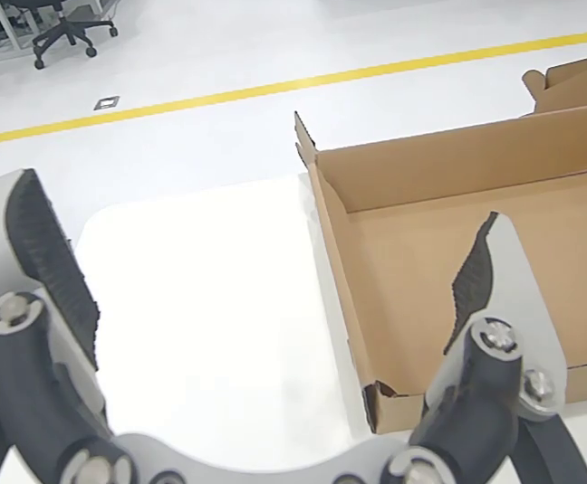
depth to point (418, 38): 2.3 metres
distance camera to point (388, 417): 0.3 metres
spatial distance point (333, 71) to point (267, 353): 2.0 metres
shallower of point (20, 61) and point (267, 353): point (267, 353)
camera-to-point (291, 46) distance: 2.4 metres
Distance (point (20, 61), point (388, 417)): 3.5 metres
